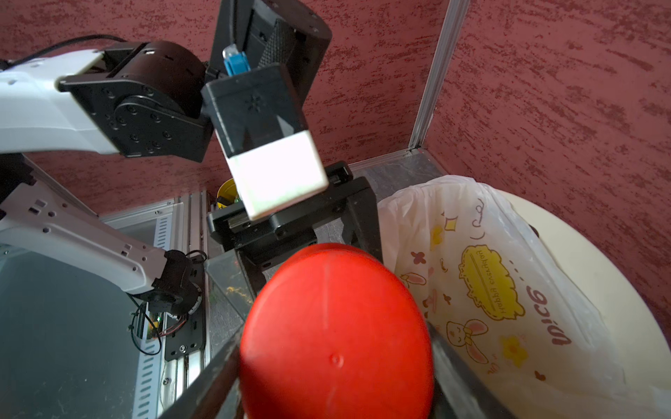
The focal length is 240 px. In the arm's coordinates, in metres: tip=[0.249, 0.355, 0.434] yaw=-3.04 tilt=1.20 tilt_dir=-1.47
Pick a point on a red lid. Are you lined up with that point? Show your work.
Red lid: at (336, 345)
Where the gripper would land, going straight down: (333, 339)
Error right in the image: about 0.001 m
Error up in the image: about -0.008 m
Image right, in the arm's axes = (cos(yaw), sin(yaw)) = (cos(-3.04), sin(-3.04)) = (-0.995, -0.101)
Image up, in the arm's axes = (-sin(yaw), cos(yaw)) = (0.101, -0.995)
Move = error right * image right + error up * image up = 0.001 * (-0.995, -0.101) + (-0.008) * (0.101, -0.995) = (-0.002, 0.008) m
Goal = tip + move = (0.249, 0.355) + (-0.002, 0.008) = (0.247, 0.363) m
Distance to move = sqrt((-0.002)^2 + 0.008^2) = 0.008 m
Lined up (within 0.02 m)? 0.008 < 0.02, so yes
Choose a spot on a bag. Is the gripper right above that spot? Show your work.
Bag: at (518, 320)
Where the gripper would land, going straight down: (333, 339)
Error right in the image: about 0.252 m
Error up in the image: about 0.081 m
Image right, in the arm's axes = (cos(yaw), sin(yaw)) = (cos(-3.04), sin(-3.04)) = (-0.995, -0.101)
Image up, in the arm's axes = (-sin(yaw), cos(yaw)) = (0.101, -0.995)
Move = error right * image right + error up * image up = 0.252 * (-0.995, -0.101) + 0.081 * (0.101, -0.995) = (-0.243, -0.106) m
Goal = tip + move = (0.249, 0.355) + (-0.243, -0.106) = (0.006, 0.249) m
Distance to move = sqrt((-0.243)^2 + (-0.106)^2) = 0.265 m
Lined up (within 0.02 m)? 0.265 >= 0.02, so no
